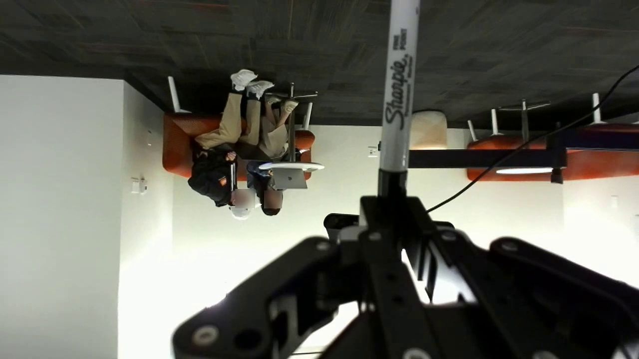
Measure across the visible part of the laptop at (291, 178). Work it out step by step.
Actual size ≈ 32.4 cm
Edge pixels: (273, 178), (304, 178)
Size in pixels = 304 − 273 = 31 px
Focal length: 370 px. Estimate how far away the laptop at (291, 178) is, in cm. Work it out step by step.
Depth = focal length × actual size ÷ size in pixels = 370 × 32.4 ÷ 31 = 386.7 cm
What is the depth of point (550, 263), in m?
0.111
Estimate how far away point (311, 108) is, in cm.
422.6
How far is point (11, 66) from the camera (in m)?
3.019
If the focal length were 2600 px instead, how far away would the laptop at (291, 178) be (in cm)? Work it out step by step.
Depth = focal length × actual size ÷ size in pixels = 2600 × 32.4 ÷ 31 = 2717.4 cm
